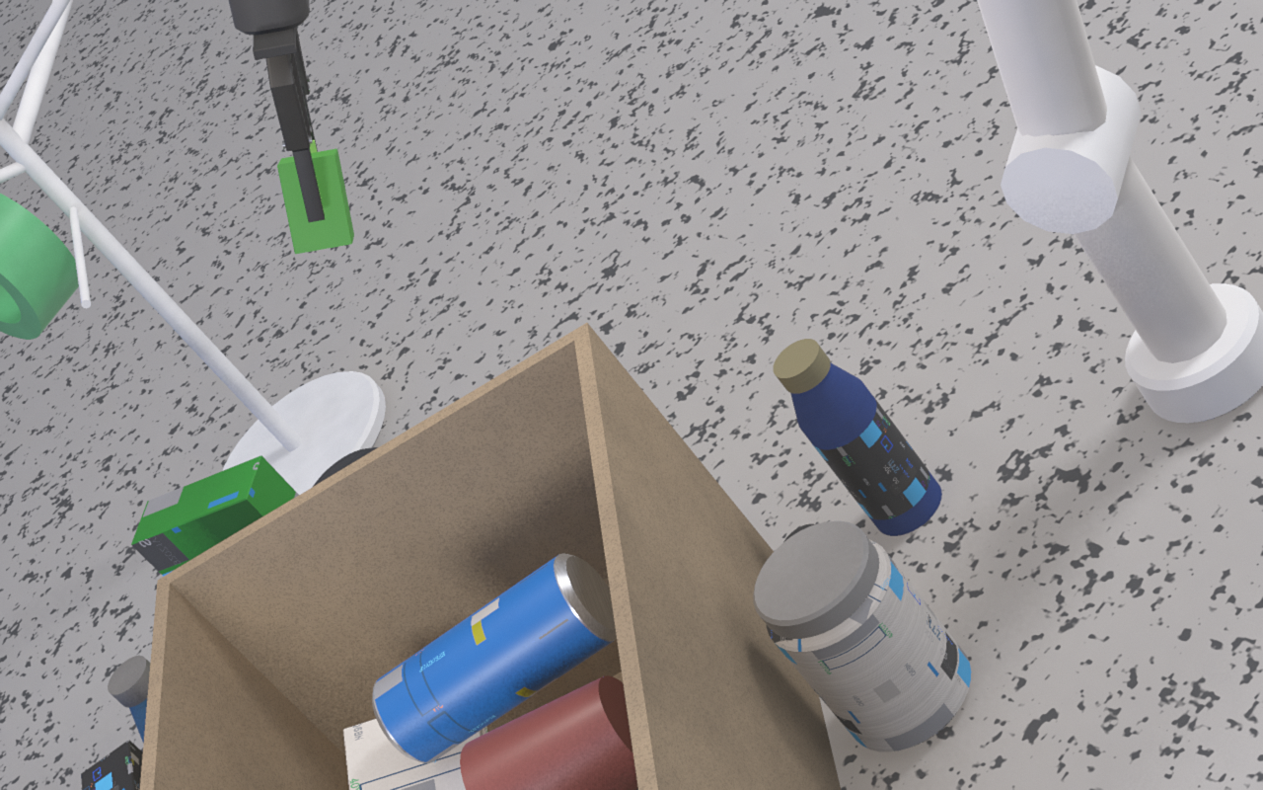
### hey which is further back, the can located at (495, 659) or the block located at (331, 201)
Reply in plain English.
Between the can located at (495, 659) and the block located at (331, 201), the object deeper in the scene is the block.

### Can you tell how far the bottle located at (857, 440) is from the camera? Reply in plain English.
From the look of it, the bottle located at (857, 440) is 1.47 m from the camera.

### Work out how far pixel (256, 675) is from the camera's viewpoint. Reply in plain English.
Measured from the camera, pixel (256, 675) is 1.53 m away.

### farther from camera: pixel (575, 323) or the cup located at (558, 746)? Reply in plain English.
When pixel (575, 323) and the cup located at (558, 746) are compared by camera distance, the farther is pixel (575, 323).

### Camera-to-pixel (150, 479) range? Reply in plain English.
From the viewpoint of this photo, pixel (150, 479) is 2.09 m away.

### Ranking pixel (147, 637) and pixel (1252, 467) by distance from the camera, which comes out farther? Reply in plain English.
Of pixel (147, 637) and pixel (1252, 467), the one farther from the camera is pixel (147, 637).

